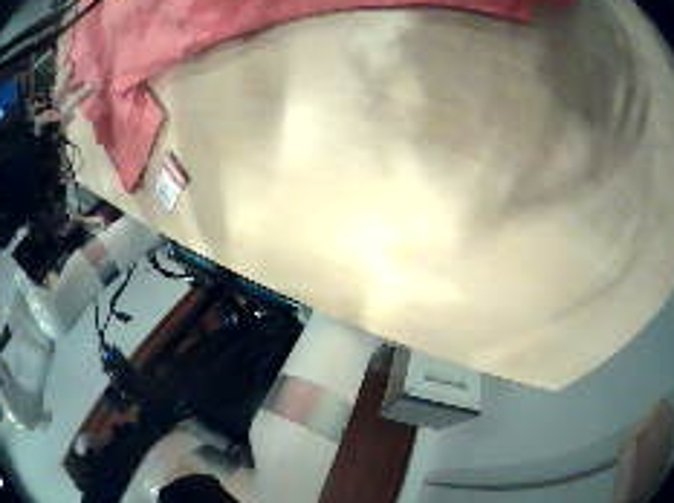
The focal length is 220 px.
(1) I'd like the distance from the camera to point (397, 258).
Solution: Approximately 6.7 in.
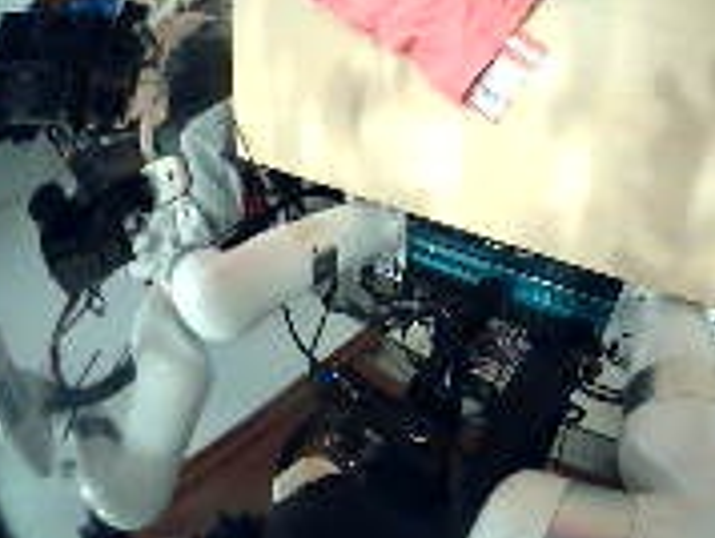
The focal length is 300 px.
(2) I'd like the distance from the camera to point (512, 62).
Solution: Approximately 8.5 in.
